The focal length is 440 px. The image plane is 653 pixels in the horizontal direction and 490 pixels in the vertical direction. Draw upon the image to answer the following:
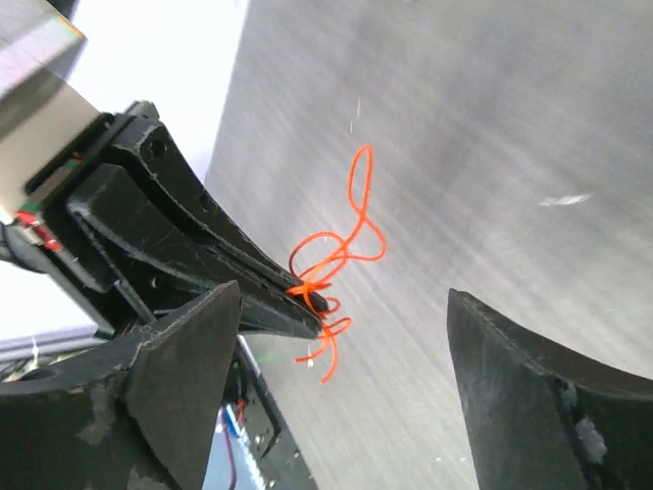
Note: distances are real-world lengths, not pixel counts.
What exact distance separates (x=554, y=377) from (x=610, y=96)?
19.5 cm

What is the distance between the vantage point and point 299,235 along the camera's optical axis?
44.7cm

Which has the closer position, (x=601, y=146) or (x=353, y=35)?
(x=601, y=146)

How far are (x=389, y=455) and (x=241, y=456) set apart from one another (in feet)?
1.002

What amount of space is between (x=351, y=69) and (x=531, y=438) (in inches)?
13.36

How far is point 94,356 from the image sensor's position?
0.293 ft

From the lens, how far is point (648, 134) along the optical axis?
0.196 metres

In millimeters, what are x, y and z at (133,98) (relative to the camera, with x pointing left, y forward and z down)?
(252, 589, -192)

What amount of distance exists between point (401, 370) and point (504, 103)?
0.205 metres

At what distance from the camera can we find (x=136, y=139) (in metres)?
0.180

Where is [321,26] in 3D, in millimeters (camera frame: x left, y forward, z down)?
(4, 395, -196)

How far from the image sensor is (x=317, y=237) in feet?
1.378

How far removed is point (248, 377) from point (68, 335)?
0.432m

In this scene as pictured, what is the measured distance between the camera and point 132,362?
3.32 inches

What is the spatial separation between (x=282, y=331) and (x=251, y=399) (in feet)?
1.168

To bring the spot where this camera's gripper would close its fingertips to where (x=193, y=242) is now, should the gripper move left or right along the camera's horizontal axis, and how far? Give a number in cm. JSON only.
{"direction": "left", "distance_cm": 6.3}

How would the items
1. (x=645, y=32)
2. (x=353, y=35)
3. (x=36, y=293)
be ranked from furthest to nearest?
(x=36, y=293), (x=353, y=35), (x=645, y=32)

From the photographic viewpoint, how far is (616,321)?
21.2 centimetres

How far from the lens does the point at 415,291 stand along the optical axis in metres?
0.323

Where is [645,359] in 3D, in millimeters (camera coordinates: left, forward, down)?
(-154, 203, 56)

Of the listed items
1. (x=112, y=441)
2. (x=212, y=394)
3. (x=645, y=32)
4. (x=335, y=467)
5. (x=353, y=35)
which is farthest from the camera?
(x=335, y=467)

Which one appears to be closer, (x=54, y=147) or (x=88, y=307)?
(x=54, y=147)

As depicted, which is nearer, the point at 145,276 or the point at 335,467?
the point at 145,276

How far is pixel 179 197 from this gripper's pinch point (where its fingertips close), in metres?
0.090

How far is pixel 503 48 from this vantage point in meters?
0.254

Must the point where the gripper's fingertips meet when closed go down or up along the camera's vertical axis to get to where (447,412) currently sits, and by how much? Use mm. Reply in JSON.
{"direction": "down", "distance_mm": 101}

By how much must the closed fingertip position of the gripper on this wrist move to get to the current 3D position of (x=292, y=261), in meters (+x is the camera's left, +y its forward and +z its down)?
(0.040, 0.311, 0.000)
